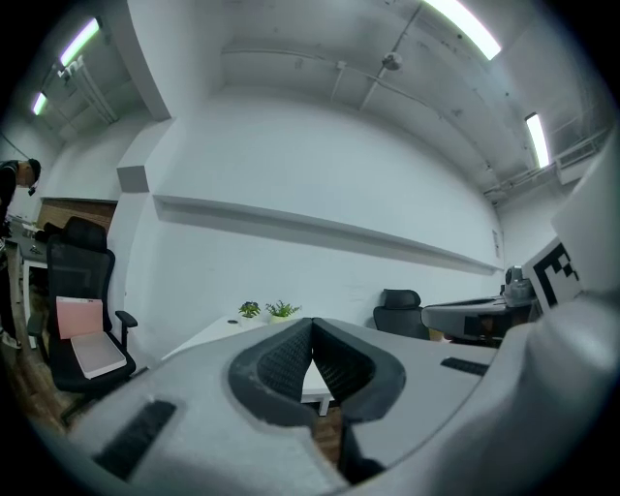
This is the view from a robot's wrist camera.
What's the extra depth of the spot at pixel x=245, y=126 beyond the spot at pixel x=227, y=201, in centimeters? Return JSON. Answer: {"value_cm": 16.2}
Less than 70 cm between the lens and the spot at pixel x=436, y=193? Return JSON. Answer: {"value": false}
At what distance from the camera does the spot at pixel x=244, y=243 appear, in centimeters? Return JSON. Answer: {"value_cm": 99.0}
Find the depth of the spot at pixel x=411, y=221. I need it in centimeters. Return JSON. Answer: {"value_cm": 114.4}
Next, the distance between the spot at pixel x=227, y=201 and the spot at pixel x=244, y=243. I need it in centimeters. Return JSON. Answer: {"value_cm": 31.0}
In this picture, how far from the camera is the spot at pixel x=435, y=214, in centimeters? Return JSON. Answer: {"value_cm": 125.9}
